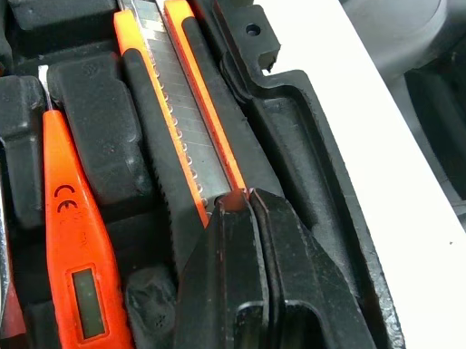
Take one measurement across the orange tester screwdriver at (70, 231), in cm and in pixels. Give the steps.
Real span: about 1.4 cm
Opposite edges: (46, 236), (104, 225)
Span in pixels = sqrt((104 - 46)^2 + (236 - 225)^2) = 59 px
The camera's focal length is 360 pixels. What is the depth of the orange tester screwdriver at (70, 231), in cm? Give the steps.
Depth = focal length * real span / span in pixels = 360 * 1.4 / 59 = 8.5 cm
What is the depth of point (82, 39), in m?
0.128
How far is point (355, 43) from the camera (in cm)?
14.4
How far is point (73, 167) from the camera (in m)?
0.099
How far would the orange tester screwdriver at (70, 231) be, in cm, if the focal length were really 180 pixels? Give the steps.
Depth = focal length * real span / span in pixels = 180 * 1.4 / 59 = 4.3 cm
